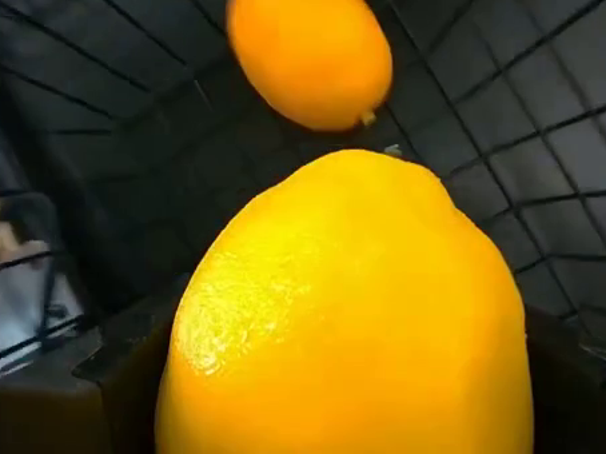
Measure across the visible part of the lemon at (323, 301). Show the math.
Actual size ~ 6.0 cm
Opposite edges: (180, 301), (522, 301)
Size in pixels = 522 - 180 = 342 px
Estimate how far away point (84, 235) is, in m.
0.246
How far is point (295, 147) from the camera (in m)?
0.220
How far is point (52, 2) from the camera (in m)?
0.237
